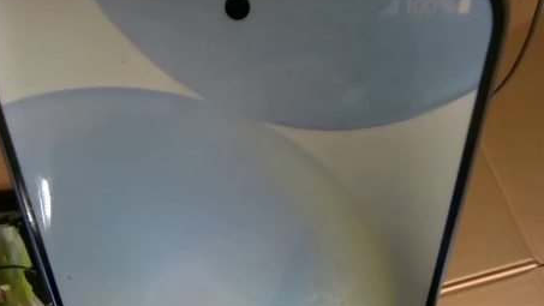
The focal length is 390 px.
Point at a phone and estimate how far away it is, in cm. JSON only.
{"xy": [238, 123], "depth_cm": 6.2}
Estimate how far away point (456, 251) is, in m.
0.824
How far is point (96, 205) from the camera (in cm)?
6.7
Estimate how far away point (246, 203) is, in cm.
6.8
